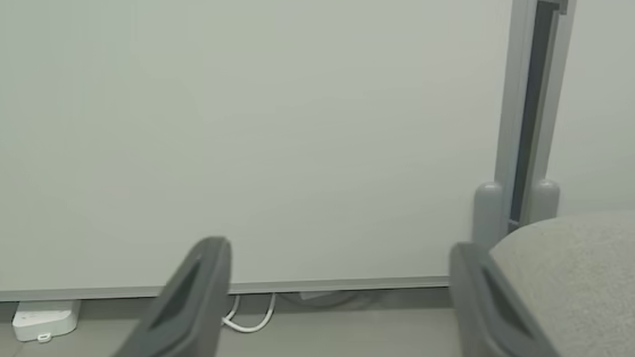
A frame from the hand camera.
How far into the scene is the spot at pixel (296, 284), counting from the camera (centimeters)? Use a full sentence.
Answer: The camera sees the spot at pixel (296, 284) at a depth of 87.5 cm.
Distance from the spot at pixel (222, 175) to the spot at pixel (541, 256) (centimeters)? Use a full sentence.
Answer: The vector from the spot at pixel (541, 256) to the spot at pixel (222, 175) has a length of 48.0 cm.
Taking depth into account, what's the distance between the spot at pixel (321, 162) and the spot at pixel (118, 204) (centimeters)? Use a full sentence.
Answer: The Euclidean distance from the spot at pixel (321, 162) to the spot at pixel (118, 204) measures 30.4 cm.
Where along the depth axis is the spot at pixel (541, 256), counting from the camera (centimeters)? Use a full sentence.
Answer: The photo places the spot at pixel (541, 256) at a depth of 44.3 cm.
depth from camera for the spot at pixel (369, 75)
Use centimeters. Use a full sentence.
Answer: The spot at pixel (369, 75) sits 72.7 cm from the camera.
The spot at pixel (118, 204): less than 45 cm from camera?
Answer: no
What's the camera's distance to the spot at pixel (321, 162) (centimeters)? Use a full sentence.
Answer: The spot at pixel (321, 162) appears at a camera distance of 78.2 cm.
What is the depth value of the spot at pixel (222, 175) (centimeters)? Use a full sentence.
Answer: The camera is separated from the spot at pixel (222, 175) by 79.7 cm.
